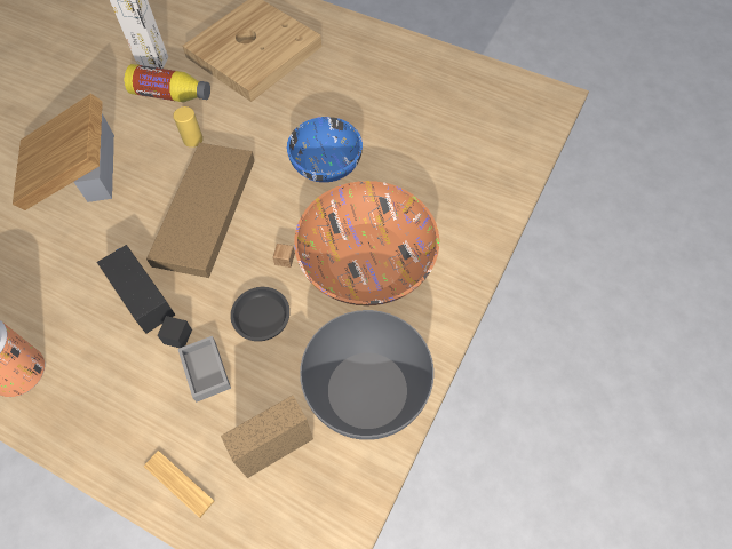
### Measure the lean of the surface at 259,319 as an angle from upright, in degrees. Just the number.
90

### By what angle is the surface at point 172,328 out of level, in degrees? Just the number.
0

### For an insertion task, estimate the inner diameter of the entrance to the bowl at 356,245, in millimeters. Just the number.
200

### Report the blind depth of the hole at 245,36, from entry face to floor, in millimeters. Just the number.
23

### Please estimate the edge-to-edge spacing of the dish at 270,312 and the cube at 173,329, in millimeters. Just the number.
57

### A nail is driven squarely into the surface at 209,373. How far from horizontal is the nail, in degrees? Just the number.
90

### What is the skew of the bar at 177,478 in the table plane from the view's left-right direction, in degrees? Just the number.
38

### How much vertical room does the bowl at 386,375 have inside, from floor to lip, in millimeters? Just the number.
74

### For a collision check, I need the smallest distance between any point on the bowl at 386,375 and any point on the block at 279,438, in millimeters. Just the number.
11

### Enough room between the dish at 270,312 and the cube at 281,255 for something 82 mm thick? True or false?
False

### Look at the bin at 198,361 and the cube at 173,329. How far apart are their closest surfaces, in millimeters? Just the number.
6

